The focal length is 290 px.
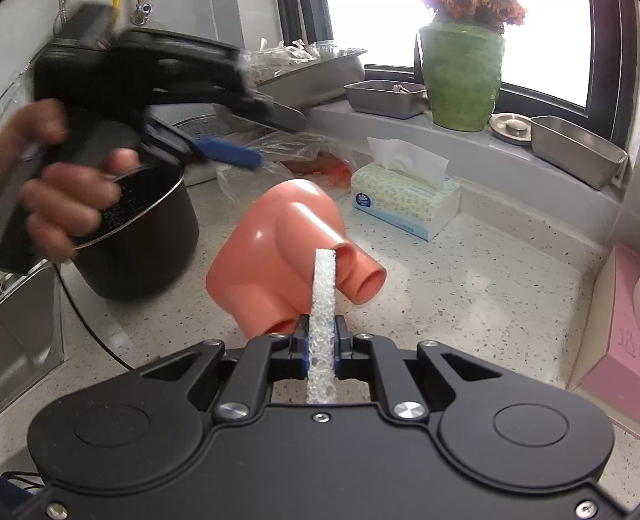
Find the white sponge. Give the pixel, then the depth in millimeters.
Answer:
[324,304], 128 millimeters

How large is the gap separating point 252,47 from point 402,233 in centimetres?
59.3

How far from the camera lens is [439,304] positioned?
0.29 m

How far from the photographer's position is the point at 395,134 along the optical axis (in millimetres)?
436

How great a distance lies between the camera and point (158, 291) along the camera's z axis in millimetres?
351

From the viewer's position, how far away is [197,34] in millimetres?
589

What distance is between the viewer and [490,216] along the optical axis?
36.8 cm

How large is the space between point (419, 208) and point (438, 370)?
0.992 feet

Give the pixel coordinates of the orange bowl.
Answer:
[292,256]

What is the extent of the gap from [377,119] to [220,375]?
46.1 centimetres

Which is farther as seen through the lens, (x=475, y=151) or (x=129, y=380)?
(x=475, y=151)

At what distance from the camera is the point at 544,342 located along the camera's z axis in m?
0.23

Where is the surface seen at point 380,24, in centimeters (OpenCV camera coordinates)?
(14.1, -54.0, 54.7)

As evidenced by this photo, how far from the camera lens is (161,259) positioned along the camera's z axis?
32.4 centimetres

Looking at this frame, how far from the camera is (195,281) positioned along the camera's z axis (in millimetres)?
357

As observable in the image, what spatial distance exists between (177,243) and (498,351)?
37.7 centimetres

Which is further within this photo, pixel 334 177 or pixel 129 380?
pixel 334 177

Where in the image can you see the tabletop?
(480, 288)

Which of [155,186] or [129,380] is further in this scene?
[155,186]

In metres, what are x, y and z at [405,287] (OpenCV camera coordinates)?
(0.092, 0.037, 0.315)
